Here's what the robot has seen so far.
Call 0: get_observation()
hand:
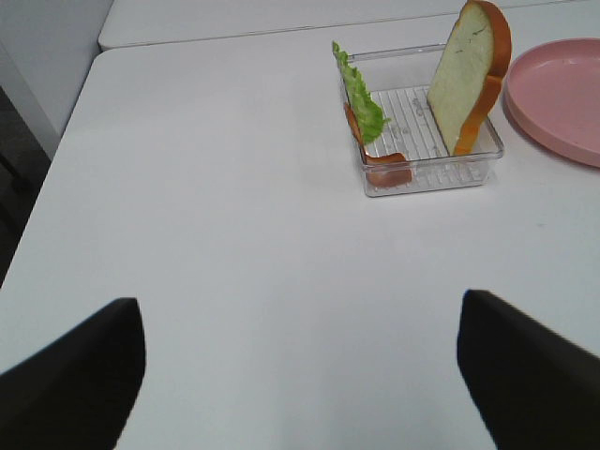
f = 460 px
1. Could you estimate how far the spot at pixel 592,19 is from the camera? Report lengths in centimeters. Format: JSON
{"answer_cm": 65.4}
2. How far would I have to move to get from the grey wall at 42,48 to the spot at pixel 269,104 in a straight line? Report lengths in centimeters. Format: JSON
{"answer_cm": 27.6}
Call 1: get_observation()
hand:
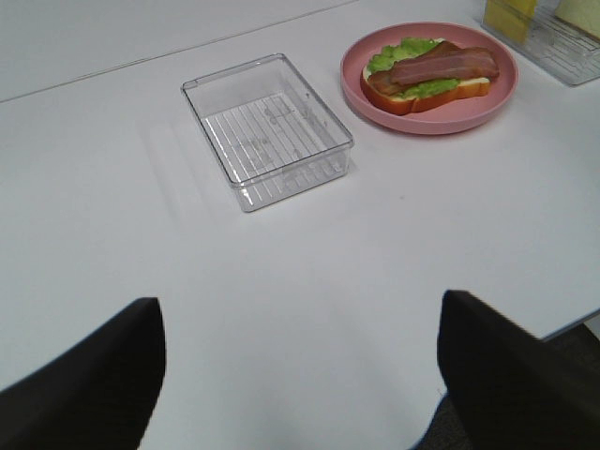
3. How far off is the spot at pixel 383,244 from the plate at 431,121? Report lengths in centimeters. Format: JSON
{"answer_cm": 16.1}
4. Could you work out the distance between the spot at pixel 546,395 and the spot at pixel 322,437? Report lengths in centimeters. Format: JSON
{"answer_cm": 29.1}
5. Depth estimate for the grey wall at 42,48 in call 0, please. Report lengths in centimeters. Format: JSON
{"answer_cm": 55.5}
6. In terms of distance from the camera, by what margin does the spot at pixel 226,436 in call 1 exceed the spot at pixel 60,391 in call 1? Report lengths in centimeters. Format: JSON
{"answer_cm": 26.0}
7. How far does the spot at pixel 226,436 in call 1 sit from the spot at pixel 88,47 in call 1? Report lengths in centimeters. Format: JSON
{"answer_cm": 61.7}
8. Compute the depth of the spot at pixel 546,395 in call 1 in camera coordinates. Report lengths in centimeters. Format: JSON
{"answer_cm": 7.4}
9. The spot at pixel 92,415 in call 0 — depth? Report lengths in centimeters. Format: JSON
{"answer_cm": 9.3}
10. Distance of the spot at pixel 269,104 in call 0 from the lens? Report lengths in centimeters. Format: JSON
{"answer_cm": 58.3}
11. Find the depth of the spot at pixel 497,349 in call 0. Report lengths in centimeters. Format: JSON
{"answer_cm": 10.1}
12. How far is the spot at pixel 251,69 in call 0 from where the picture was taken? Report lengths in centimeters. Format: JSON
{"answer_cm": 63.4}
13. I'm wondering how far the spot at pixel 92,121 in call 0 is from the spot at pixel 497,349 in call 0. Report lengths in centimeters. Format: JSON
{"answer_cm": 58.5}
